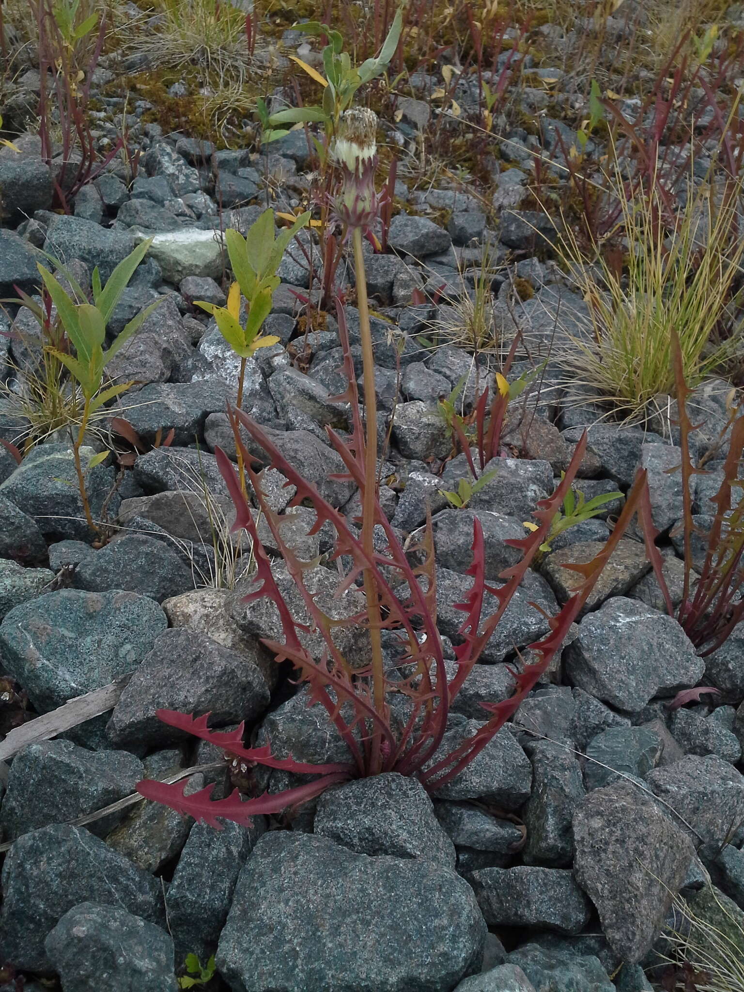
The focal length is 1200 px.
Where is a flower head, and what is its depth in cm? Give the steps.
Pixel: (357, 168)
Edges: (357, 107), (357, 226)
Apparent span = 226 - 107 = 119 px
Actual span ~ 3.4 cm
Depth = focal length * actual span / apparent span = 1200 * 3.4 / 119 = 34.3 cm
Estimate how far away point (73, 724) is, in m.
0.457
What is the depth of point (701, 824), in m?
0.453
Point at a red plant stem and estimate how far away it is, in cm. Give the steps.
Pixel: (368, 493)
Edges: (360, 227), (376, 771)
Apparent span = sqrt((376 - 360)**2 + (771 - 227)**2) = 544 px
Actual span ~ 17.5 cm
Depth = focal length * actual span / apparent span = 1200 * 17.5 / 544 = 38.6 cm
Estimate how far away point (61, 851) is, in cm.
40.2
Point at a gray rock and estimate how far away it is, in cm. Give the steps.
Pixel: (629, 865)
Edges: (617, 783), (641, 958)
Apparent span = sqrt((641 - 617)**2 + (958 - 783)**2) = 177 px
Actual span ~ 6.1 cm
Depth = focal length * actual span / apparent span = 1200 * 6.1 / 177 = 41.4 cm
